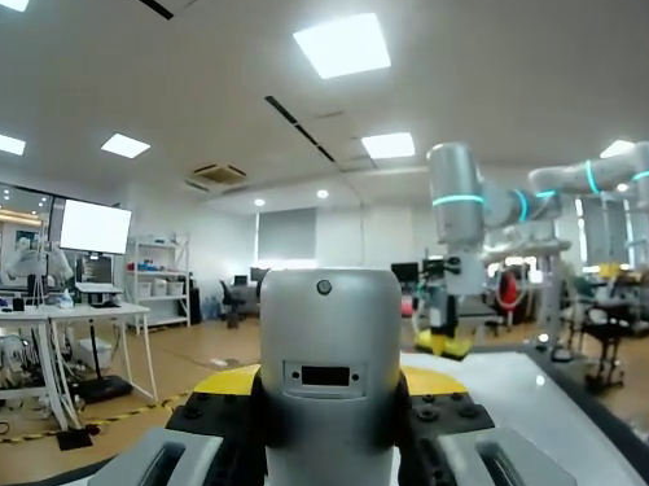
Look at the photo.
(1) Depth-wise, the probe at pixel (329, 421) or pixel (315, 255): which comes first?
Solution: the probe at pixel (329, 421)
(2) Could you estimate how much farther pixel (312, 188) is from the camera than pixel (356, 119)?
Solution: 1.99m
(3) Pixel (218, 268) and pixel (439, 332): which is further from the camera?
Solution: pixel (218, 268)
